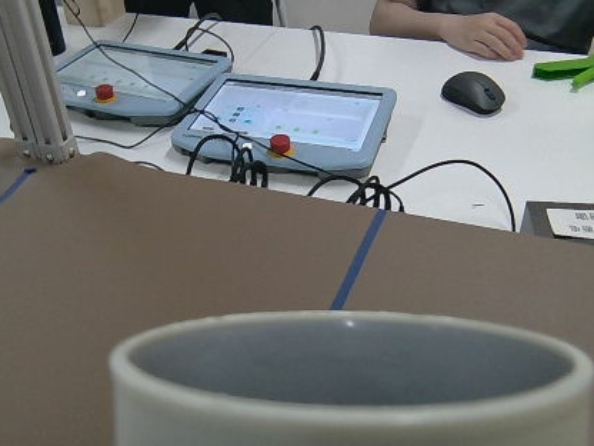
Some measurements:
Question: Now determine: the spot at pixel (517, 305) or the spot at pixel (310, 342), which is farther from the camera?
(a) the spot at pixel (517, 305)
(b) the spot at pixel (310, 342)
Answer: (a)

